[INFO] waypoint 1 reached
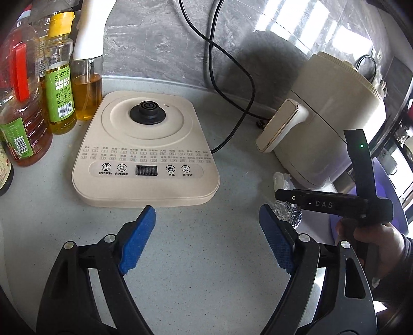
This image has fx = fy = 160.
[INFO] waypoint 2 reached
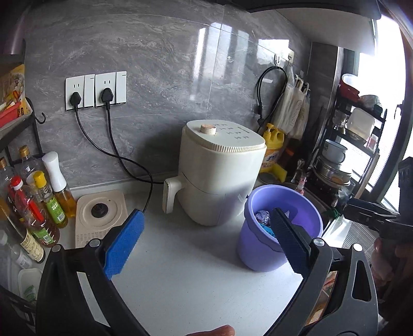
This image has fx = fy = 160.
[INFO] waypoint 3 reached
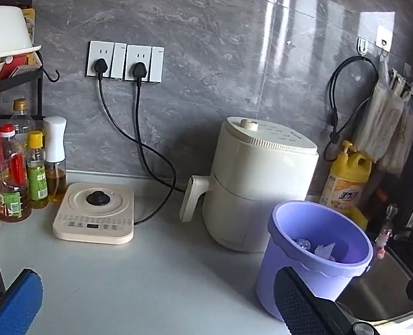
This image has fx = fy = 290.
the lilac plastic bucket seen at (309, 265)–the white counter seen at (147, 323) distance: 26.1 centimeters.
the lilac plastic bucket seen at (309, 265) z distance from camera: 38.6 centimeters.
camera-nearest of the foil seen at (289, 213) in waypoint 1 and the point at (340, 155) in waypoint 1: The foil seen at (289, 213) in waypoint 1.
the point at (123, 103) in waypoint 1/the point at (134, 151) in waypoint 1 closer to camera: The point at (134, 151) in waypoint 1.
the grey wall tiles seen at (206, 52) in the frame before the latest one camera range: 39.0 centimeters.
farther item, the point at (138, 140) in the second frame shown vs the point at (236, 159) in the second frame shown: The point at (138, 140) in the second frame shown.
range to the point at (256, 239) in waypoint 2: 27.6 centimeters.
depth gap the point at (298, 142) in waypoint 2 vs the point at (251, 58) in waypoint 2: 27.4 centimeters.
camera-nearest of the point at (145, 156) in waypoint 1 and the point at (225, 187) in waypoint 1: The point at (145, 156) in waypoint 1.
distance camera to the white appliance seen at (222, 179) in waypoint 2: 35.0 centimeters.
